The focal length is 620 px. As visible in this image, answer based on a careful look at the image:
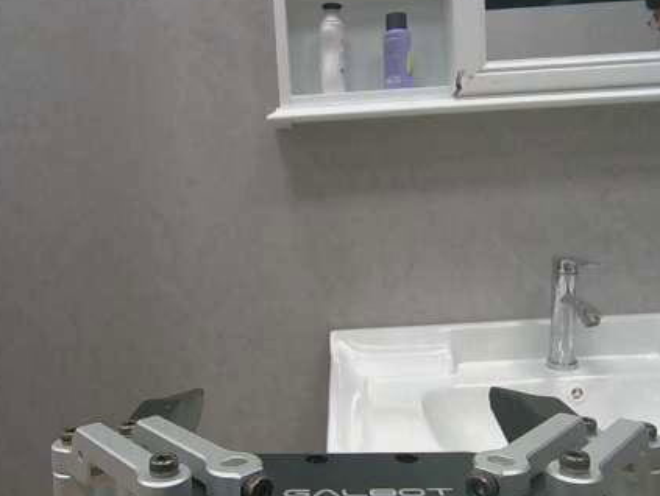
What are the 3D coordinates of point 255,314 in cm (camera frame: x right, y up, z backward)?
(-2.8, -2.4, -22.5)

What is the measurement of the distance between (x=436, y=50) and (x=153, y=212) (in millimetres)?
117

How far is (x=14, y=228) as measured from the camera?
0.728ft

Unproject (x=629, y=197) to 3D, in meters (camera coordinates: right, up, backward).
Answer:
(0.108, 0.018, -0.223)

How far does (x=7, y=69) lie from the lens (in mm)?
217

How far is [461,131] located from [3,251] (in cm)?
17.3

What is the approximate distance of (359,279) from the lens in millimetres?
225

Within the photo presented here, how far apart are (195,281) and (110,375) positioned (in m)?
0.05

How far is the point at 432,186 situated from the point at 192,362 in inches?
4.32

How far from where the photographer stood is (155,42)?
21.7cm

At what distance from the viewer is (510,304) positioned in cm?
22.7

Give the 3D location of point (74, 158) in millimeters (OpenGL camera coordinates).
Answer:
(-93, 33, -220)

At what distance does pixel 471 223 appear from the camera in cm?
22.4

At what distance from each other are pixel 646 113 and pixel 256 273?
151 millimetres

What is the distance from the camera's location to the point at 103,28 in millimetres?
216

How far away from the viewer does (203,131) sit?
219mm

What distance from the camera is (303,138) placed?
22.0 centimetres

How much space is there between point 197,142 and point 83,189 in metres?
0.04
